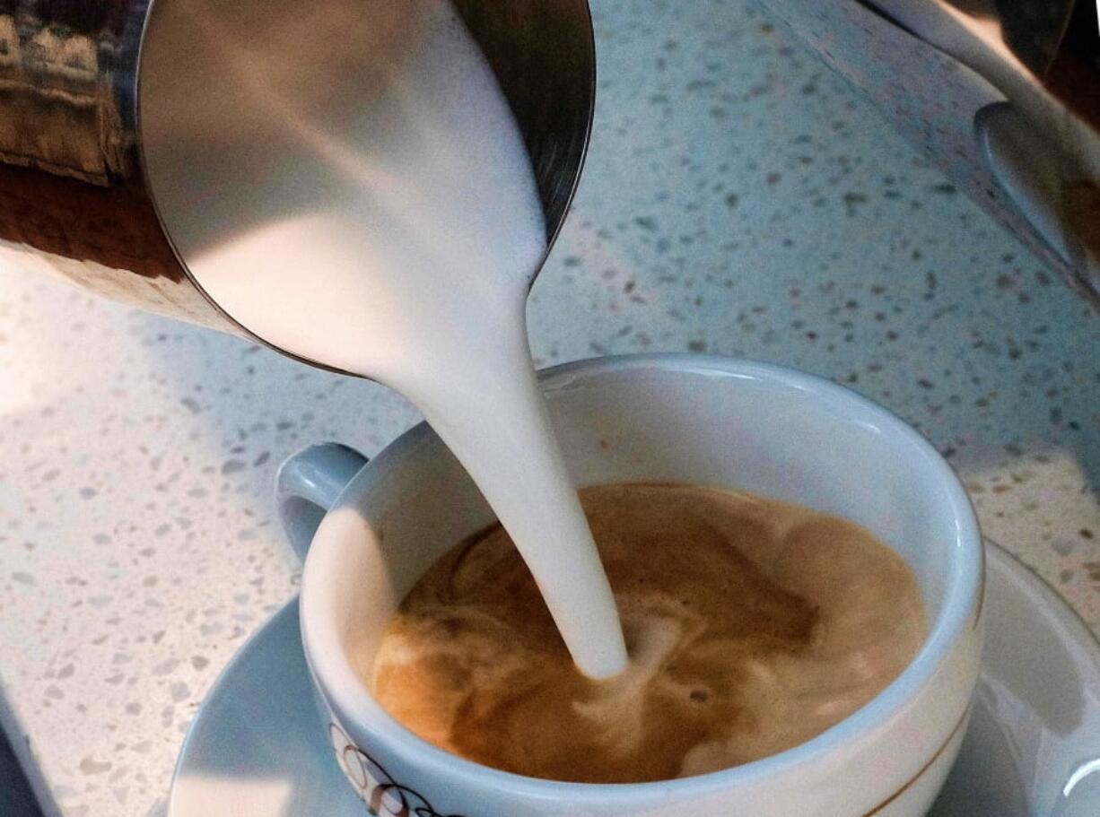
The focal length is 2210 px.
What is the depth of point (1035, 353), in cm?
42.5
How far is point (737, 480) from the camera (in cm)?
35.5
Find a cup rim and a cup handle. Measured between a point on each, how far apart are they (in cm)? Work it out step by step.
Cup rim: pixel (735, 777), depth ≈ 27.6 cm
Cup handle: pixel (312, 489), depth ≈ 35.0 cm
Difference in the image plane ≈ 6.9 cm
Depth difference = 35.0 − 27.6 = 7.4 cm
Straight-line distance = √(difference in the image plane² + depth difference²) = √(6.9² + 7.4²) = 10.1 cm
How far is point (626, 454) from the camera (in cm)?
35.7
